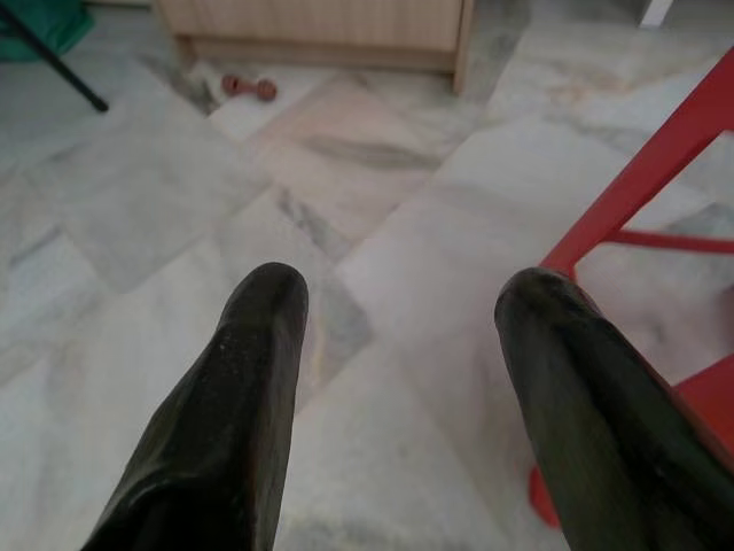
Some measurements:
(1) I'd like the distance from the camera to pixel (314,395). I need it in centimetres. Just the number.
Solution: 62.2
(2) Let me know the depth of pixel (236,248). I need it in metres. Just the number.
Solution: 0.751
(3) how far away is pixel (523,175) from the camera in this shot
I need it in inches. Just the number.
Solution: 31.5
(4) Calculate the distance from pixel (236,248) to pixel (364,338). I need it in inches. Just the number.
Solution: 10.3
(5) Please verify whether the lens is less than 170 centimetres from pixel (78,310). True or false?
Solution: true
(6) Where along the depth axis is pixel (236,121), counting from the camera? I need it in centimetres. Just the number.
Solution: 88.1
